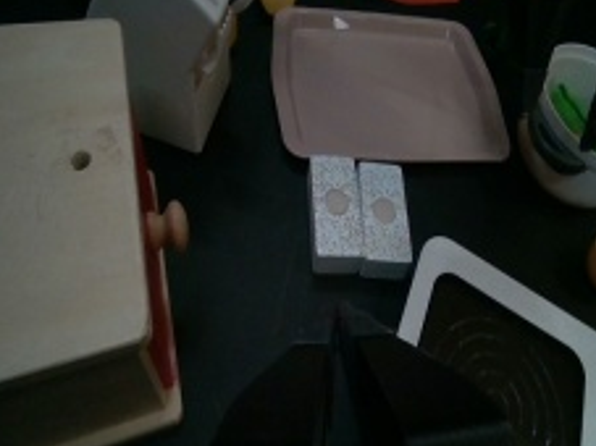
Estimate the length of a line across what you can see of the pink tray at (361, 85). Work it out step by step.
Actual span ≈ 24.6 cm
Opposite edges: (274, 80), (494, 92)
Span in pixels = √((494 - 274)² + (92 - 80)²) = 220 px
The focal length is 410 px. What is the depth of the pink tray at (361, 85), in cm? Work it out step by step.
Depth = focal length · actual span / span in pixels = 410 · 24.6 / 220 = 45.8 cm
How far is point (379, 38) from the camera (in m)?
0.48
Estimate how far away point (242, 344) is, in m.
0.31
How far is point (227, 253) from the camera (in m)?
0.34
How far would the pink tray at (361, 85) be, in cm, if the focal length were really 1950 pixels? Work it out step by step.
Depth = focal length · actual span / span in pixels = 1950 · 24.6 / 220 = 218.0 cm
